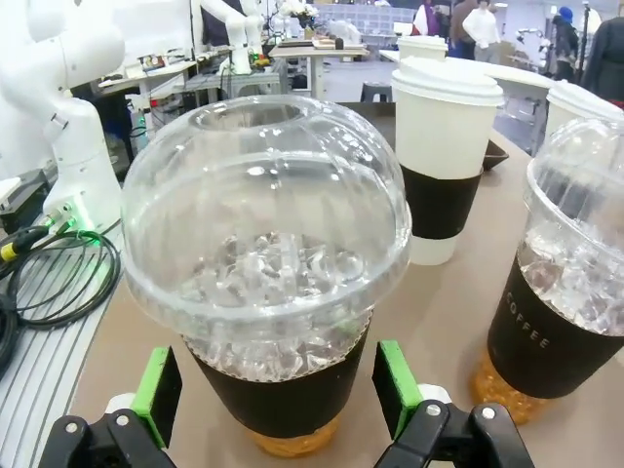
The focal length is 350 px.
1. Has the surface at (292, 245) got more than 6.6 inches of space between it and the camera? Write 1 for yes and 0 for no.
0
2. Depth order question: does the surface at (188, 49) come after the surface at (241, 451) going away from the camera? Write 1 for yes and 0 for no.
1
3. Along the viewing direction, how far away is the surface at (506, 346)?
I'd say 6.0 inches.
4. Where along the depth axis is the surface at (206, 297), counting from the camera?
Its depth is about 3.2 inches.
